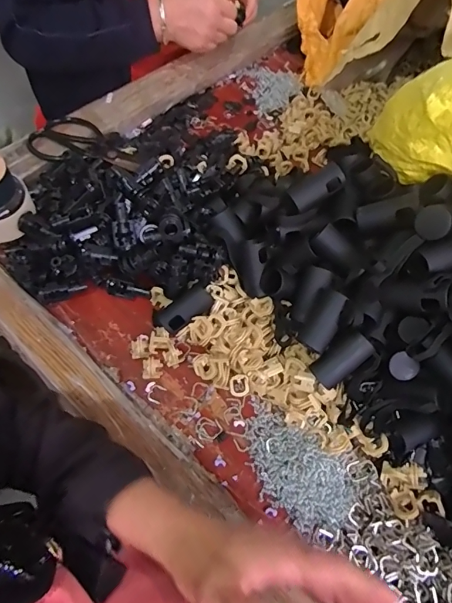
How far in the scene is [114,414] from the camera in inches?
16.28

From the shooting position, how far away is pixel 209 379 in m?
0.449

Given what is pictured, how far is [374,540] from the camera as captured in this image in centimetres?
37.3

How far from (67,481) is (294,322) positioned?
259 millimetres

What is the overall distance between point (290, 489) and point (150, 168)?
0.409 metres

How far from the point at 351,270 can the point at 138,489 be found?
0.279 meters

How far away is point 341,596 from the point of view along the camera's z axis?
252 mm

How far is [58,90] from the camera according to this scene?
2.337ft

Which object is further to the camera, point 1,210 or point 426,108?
point 1,210

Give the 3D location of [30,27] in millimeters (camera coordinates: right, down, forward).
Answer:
(-284, -399, 584)

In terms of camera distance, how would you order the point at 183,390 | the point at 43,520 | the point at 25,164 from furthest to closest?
the point at 25,164 > the point at 183,390 > the point at 43,520

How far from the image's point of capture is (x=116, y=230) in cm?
46.2

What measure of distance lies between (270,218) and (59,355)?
284mm

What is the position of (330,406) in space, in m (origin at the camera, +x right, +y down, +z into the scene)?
(0.110, 0.111, 0.422)

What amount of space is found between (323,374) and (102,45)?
606mm

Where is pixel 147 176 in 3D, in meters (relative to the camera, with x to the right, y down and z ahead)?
(-0.102, -0.162, 0.520)

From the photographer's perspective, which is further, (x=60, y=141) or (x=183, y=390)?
(x=60, y=141)

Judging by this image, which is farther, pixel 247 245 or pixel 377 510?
pixel 247 245

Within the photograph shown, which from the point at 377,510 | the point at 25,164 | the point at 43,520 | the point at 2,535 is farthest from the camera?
the point at 25,164

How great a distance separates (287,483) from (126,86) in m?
0.630

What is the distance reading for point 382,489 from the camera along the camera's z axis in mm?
395

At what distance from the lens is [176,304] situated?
44.8 cm

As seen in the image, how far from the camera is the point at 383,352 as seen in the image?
0.421m
